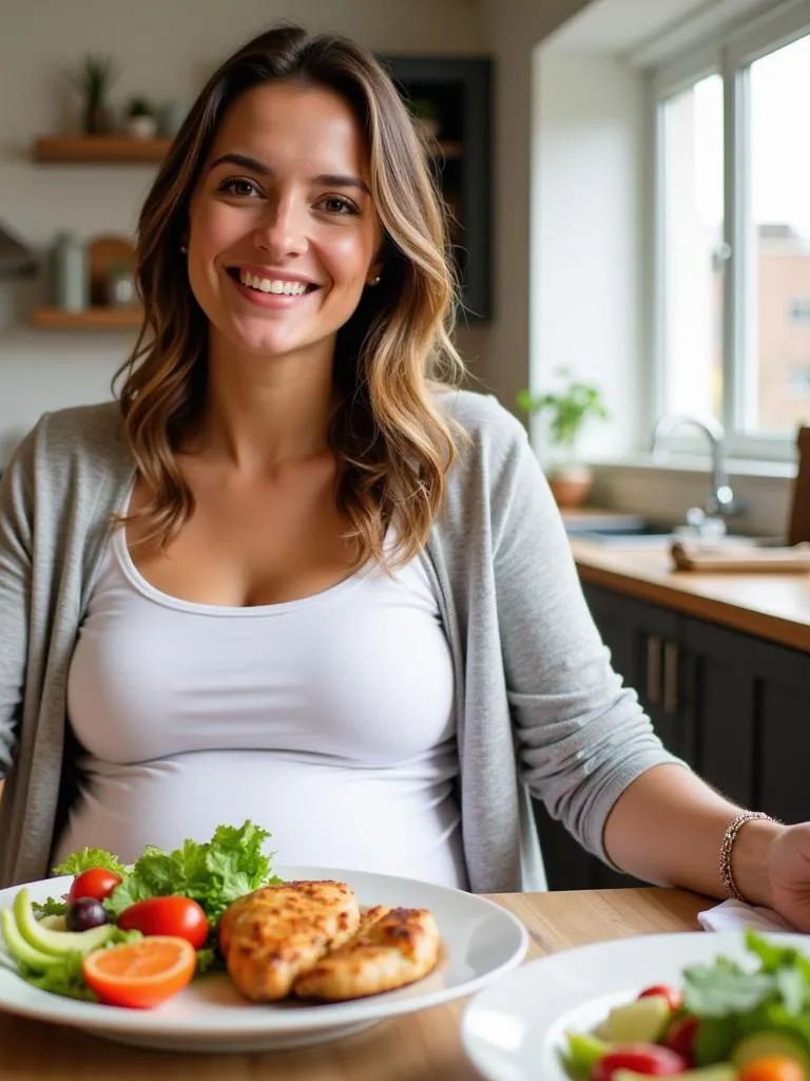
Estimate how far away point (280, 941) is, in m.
0.849
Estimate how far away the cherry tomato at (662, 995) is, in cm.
77.7
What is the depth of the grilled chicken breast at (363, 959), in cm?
82.2
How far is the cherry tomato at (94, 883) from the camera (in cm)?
94.9
